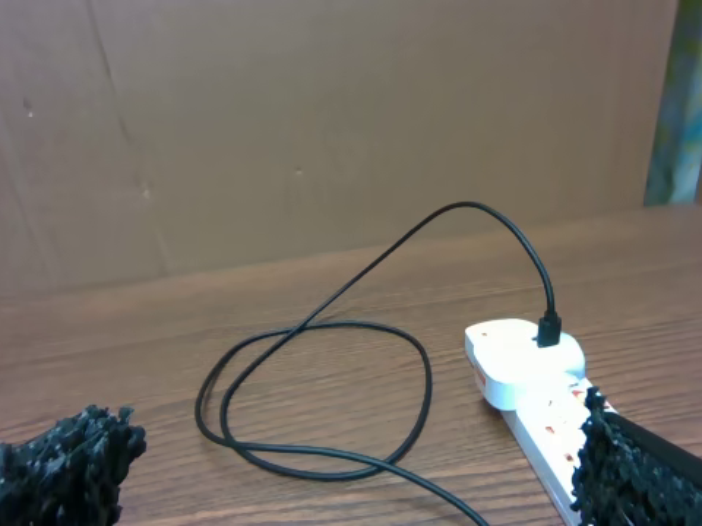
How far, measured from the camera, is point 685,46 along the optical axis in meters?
0.57

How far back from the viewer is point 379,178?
60.8 centimetres

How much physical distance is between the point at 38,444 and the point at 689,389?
15.83 inches

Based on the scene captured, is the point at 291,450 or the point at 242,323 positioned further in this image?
the point at 242,323

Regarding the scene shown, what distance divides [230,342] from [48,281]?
0.32 metres

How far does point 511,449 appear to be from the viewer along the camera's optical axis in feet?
1.02

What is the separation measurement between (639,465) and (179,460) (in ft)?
1.08

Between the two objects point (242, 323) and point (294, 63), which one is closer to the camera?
point (242, 323)

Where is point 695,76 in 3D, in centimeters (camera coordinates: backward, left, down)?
(-59.2, -44.0, -23.8)

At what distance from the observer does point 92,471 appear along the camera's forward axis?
83 mm

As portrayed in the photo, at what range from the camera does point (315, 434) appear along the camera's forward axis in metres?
0.34

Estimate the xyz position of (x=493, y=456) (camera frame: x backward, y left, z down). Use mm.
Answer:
(-309, -93, 127)

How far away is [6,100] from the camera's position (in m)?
0.54

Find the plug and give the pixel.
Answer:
(549, 329)

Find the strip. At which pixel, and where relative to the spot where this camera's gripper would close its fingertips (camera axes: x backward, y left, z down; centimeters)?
(552, 437), offset (-19.3, -12.2, 7.2)

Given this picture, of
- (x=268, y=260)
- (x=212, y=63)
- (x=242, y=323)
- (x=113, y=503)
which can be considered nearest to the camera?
(x=113, y=503)

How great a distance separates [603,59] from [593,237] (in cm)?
21.9

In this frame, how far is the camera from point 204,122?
0.56m

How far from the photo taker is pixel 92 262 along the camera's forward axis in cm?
61.7
